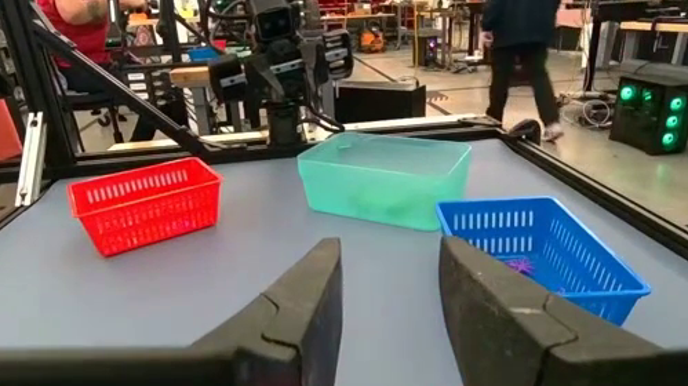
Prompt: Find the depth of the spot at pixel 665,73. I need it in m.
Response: 3.16 m.

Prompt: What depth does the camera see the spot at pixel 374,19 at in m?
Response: 4.12 m.

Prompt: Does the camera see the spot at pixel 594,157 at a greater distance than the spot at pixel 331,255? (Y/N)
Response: Y.

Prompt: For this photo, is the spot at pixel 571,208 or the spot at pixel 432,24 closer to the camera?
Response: The spot at pixel 571,208.

